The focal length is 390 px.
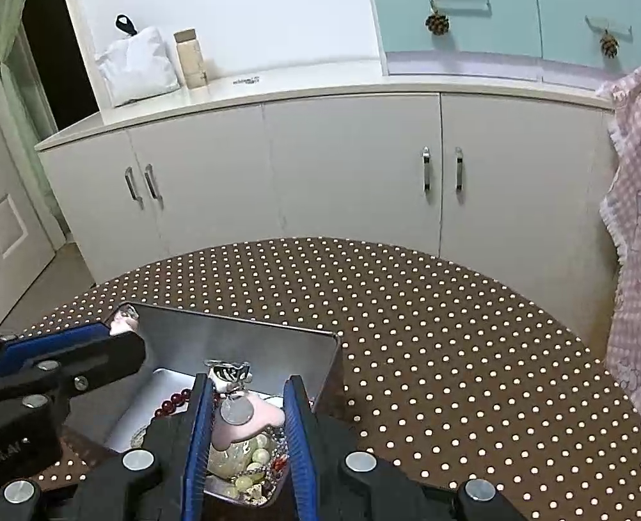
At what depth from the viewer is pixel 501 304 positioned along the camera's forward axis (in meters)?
0.279

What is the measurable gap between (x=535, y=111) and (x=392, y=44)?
32.3 centimetres

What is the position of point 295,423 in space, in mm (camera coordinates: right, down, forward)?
(-5, 41, 94)

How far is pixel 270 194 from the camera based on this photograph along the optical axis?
911 millimetres

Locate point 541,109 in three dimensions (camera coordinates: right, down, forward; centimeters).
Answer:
(45.3, -30.2, 66.4)

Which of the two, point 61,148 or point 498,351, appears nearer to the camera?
point 498,351

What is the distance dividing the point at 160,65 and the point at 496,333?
1.288 meters

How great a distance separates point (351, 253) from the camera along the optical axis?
0.355m

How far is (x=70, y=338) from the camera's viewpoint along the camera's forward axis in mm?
139

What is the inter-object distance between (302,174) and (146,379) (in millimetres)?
683

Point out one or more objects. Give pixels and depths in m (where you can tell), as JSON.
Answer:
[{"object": "open silver tin", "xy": [247, 338], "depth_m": 0.203}, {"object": "round table", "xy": [471, 333], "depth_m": 0.260}, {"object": "dark red bead bracelet", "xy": [174, 405]}, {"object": "pink charm", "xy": [270, 416], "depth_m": 0.113}]

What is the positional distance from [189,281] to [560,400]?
1.027ft

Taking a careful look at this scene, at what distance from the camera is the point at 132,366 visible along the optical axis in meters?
0.139

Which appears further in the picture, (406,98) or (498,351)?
(406,98)

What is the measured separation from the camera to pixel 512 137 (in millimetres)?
714

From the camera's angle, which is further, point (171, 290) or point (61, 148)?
point (61, 148)

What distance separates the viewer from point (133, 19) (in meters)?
1.101

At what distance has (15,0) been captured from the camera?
3.884 ft
